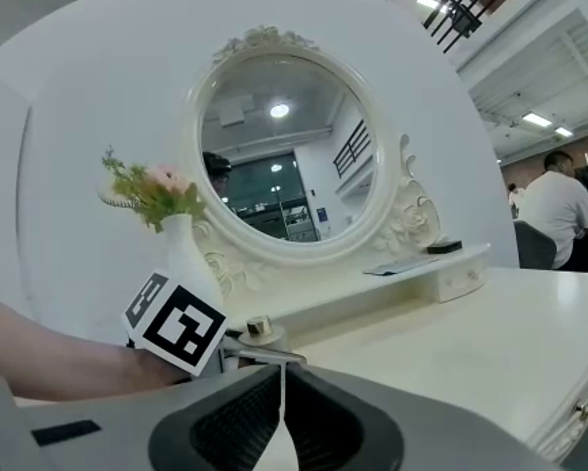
Are the camera and the point at column 318, row 78 more than 200 mm apart? (yes/no)
yes

Which of the point at column 238, row 296 and the point at column 450, row 331 is at the front, depth-wise?
the point at column 450, row 331

Between the point at column 181, row 304 and the point at column 184, row 232, what's the distance? No need to be exact.
225 mm

Depth of the point at column 181, row 304 from the viewer? No need to be exact.
148 mm

Tell me the distance between the camera and the point at column 184, row 232. No need to be exact.
338 mm

how far between the point at column 450, row 331 and the point at column 238, row 296
No need to be exact.
405 mm

depth from camera for the point at column 238, row 265
No need to be exact.
429 mm

Given 400 mm, is the point at column 410, row 379 nearer the camera than that? (yes/no)
yes

